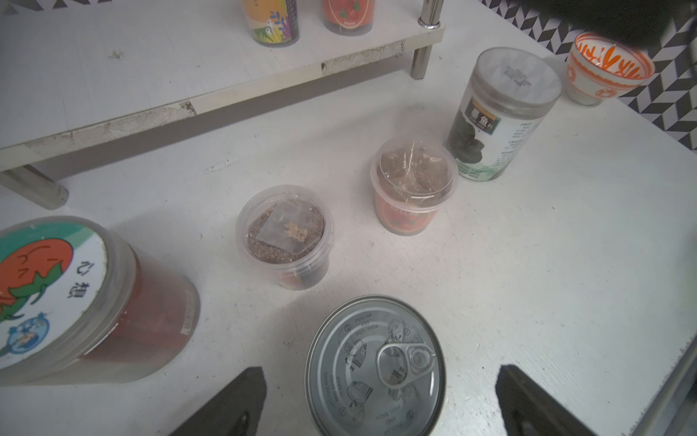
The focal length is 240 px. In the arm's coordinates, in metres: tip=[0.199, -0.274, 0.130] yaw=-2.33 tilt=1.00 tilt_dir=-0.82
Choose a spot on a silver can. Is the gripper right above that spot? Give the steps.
Silver can: at (376, 364)
Spot straight below the gripper: (363, 375)
Offset right in the picture ≈ 0.007 m
Offset up in the picture ≈ 0.005 m
Picture right, in the arm's axes = (cos(yaw), sin(yaw)) = (cos(-2.33), sin(-2.33)) = (-0.688, -0.725)
Picture up, in the arm's axes = (-sin(yaw), cos(yaw)) = (0.725, -0.688)
Move = offset right × picture right + offset up × picture up = 0.007 × (-0.688, -0.725) + 0.005 × (0.725, -0.688) = (-0.001, -0.009) m
New position = tip + move = (0.199, -0.274) + (-0.001, -0.009) = (0.198, -0.283) m
Distance to move = √((-0.001)² + (-0.009)²) = 0.009 m
Lined up (within 0.02 m)? 0.009 < 0.02, so yes
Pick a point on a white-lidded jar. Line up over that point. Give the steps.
White-lidded jar: at (514, 87)
Spot straight below the gripper: (363, 375)
Offset right in the picture ≈ 0.136 m
Offset up in the picture ≈ 0.219 m
Picture right, in the arm's axes = (cos(yaw), sin(yaw)) = (cos(-2.33), sin(-2.33)) = (-0.688, -0.725)
Picture up, in the arm's axes = (-sin(yaw), cos(yaw)) = (0.725, -0.688)
Move = offset right × picture right + offset up × picture up = 0.136 × (-0.688, -0.725) + 0.219 × (0.725, -0.688) = (0.065, -0.249) m
New position = tip + move = (0.199, -0.274) + (0.065, -0.249) = (0.264, -0.523) m
Distance to move = √(0.065² + (-0.249)²) = 0.257 m
Lined up before the move (within 0.02 m)? 0.257 ≥ 0.02, so no
